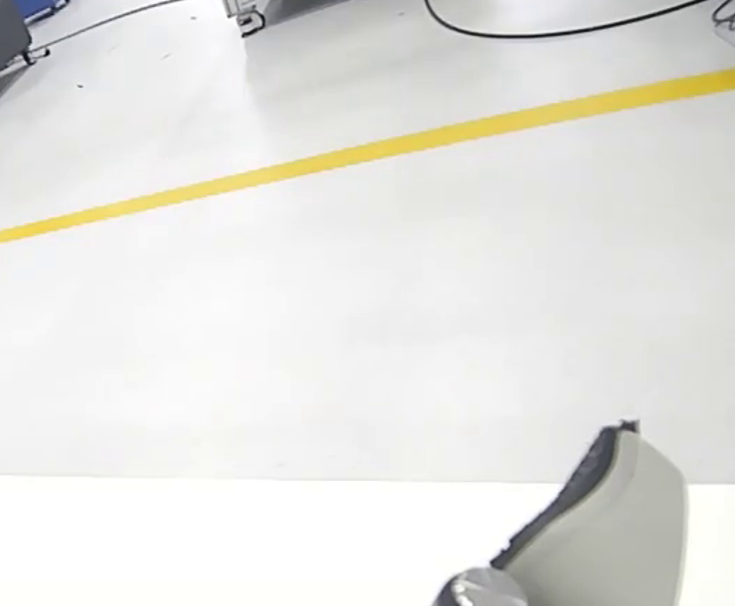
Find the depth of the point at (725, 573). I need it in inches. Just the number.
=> 11.3
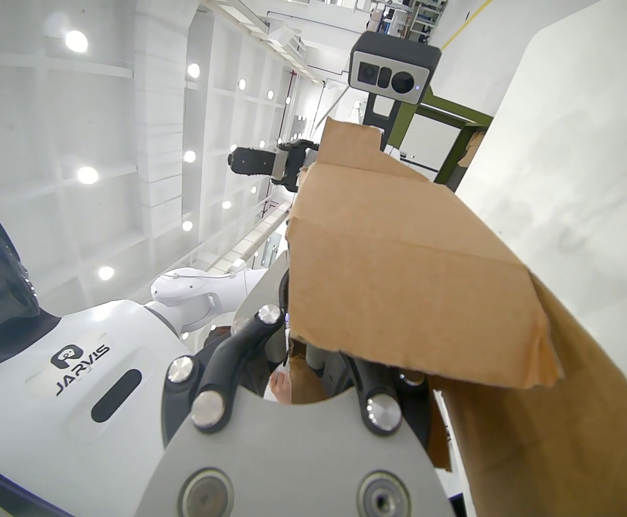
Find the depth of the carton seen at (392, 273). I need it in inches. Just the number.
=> 2.6
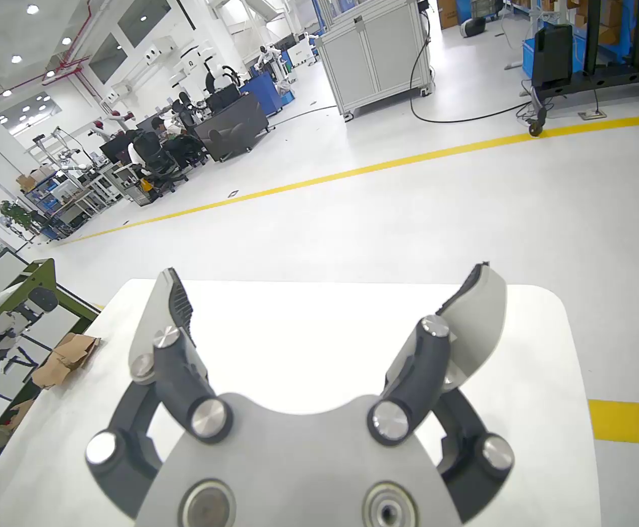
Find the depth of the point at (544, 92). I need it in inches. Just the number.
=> 49.3
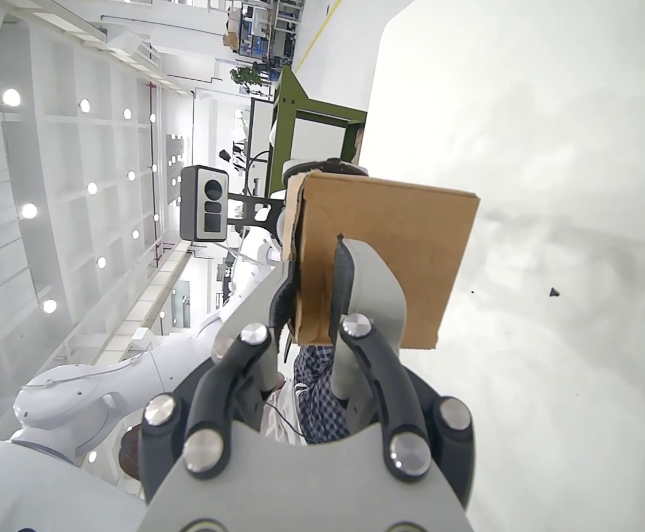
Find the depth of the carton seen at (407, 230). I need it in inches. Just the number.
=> 4.8
